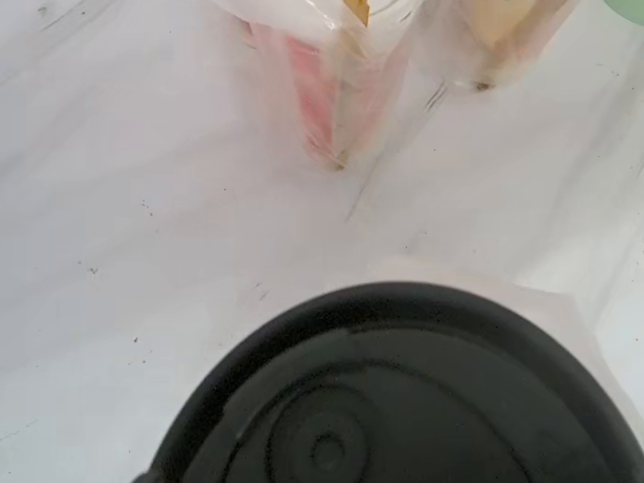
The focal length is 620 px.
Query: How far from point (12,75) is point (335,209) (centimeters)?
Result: 25.1 centimeters
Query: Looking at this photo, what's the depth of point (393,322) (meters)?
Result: 0.104 meters
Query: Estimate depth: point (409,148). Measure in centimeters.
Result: 44.4 centimeters
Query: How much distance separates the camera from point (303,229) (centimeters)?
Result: 42.9 centimeters
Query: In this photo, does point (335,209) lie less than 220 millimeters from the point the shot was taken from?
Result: nope
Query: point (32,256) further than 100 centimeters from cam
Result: nope
